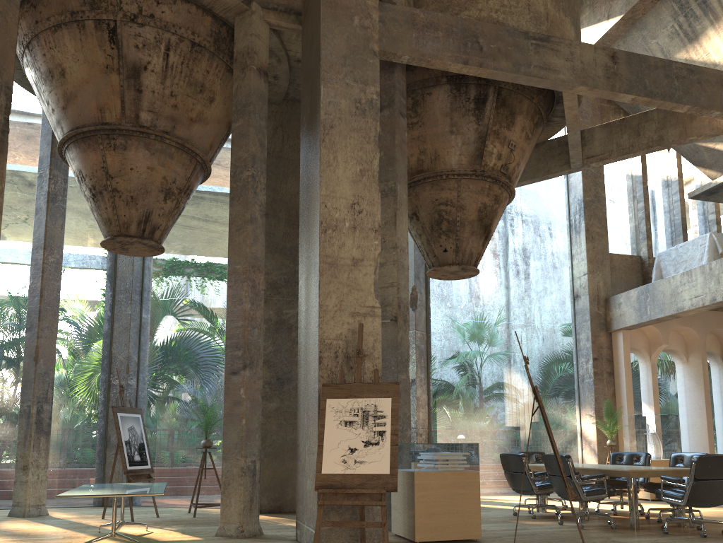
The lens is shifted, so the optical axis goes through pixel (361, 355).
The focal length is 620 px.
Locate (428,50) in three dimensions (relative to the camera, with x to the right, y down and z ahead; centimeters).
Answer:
(83, -375, 765)

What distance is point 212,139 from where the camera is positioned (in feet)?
28.0

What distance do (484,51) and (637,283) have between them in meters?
7.50

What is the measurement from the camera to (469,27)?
310 inches

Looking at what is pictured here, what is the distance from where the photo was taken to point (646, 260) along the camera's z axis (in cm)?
1342

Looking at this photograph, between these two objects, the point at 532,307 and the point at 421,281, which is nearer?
the point at 421,281

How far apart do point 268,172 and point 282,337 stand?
2.58m

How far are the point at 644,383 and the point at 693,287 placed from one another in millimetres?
39933

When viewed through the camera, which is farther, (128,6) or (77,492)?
(128,6)

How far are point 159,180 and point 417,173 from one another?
12.0 ft

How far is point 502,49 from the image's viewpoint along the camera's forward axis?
7.96 metres

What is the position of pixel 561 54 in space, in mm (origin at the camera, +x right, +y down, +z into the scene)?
(2650, -3986, 8215)

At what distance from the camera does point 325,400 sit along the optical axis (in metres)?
5.47

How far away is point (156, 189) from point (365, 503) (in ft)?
17.3

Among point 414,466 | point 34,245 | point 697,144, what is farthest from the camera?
point 414,466

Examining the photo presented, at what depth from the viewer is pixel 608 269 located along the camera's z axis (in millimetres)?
13184

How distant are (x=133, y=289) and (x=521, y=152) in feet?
22.2

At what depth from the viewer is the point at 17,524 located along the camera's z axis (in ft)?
26.3

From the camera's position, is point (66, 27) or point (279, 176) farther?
point (279, 176)

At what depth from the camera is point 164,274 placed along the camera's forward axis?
145 feet

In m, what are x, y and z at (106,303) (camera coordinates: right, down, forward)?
(-14.76, -3.00, 35.98)

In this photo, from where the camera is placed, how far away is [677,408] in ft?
171

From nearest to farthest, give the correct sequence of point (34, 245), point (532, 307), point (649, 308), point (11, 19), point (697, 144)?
point (11, 19) < point (34, 245) < point (649, 308) < point (697, 144) < point (532, 307)
